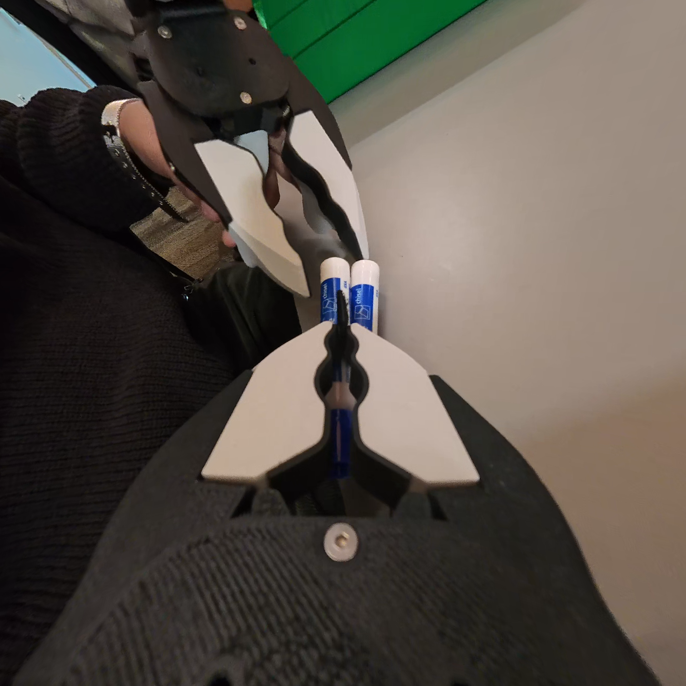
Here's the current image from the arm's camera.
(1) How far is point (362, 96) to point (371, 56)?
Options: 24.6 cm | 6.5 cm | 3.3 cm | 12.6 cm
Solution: 3.3 cm
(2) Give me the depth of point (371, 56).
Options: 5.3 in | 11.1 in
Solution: 11.1 in
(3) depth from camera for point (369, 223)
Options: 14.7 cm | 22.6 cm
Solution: 22.6 cm
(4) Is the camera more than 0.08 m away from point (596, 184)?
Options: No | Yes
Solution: Yes
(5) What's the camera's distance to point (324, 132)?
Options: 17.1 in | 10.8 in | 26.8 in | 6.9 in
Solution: 6.9 in
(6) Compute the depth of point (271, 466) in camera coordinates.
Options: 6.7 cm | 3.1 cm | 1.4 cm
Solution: 6.7 cm
